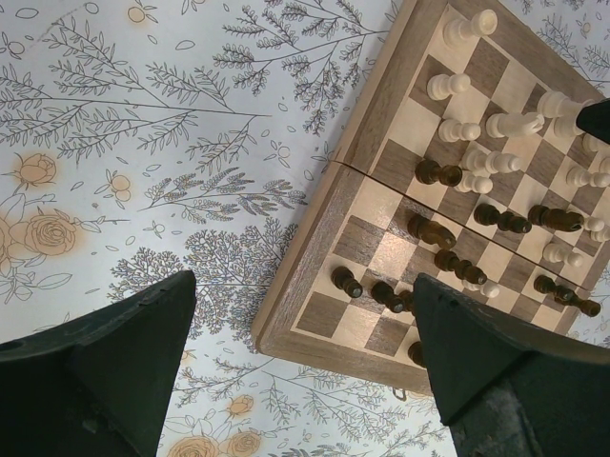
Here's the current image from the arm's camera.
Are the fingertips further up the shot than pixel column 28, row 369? yes
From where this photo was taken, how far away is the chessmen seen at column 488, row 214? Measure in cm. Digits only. 27.9
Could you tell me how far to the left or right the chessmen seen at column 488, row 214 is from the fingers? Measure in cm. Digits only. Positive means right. +13.8
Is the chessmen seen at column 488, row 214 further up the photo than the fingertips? yes
